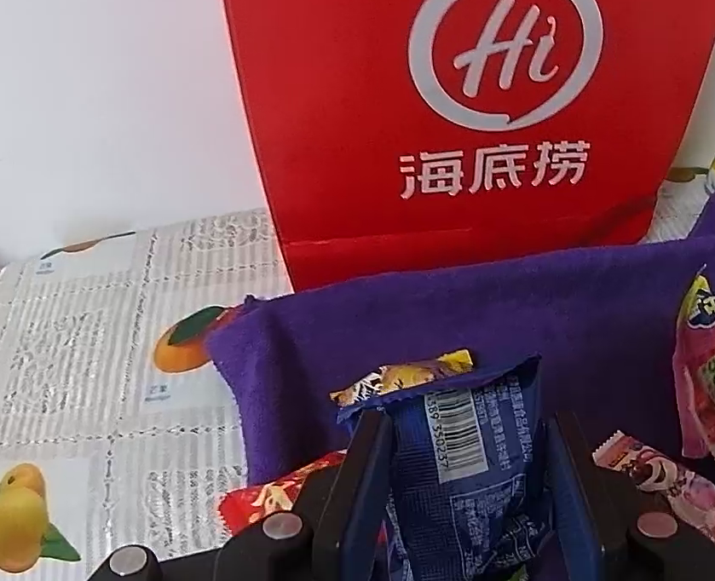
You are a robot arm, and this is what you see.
Which of the blue snack packet located at (468, 486) and the tall red paper bag located at (476, 26) is the camera farther from? Use a full sentence.
Of the blue snack packet located at (468, 486) and the tall red paper bag located at (476, 26), the one farther from the camera is the tall red paper bag.
Note to self: check how much farther the fruit-print tablecloth located at (50, 384) is from the camera than the spot at (510, 117). Roughly is fine. Use a full sentence.
From the viewpoint, the fruit-print tablecloth located at (50, 384) is farther than the spot at (510, 117) by approximately 70 mm.
What is the Euclidean distance between the blue snack packet located at (468, 486) and the fruit-print tablecloth located at (50, 384)? Roughly is fine. Use a full sentence.
In the real scene, the blue snack packet located at (468, 486) and the fruit-print tablecloth located at (50, 384) are separated by 285 mm, point to point.
Work out how far the spot at (238, 558) is from the camera's viewpoint. Roughly is fine. Use a full sentence.
The spot at (238, 558) appears at a camera distance of 73 mm.
Is the separation between the purple cloth located at (476, 299) and the camera under 600 mm?
Yes
Quick sanity check: the spot at (35, 285) more than 100 mm out from the camera?
Yes
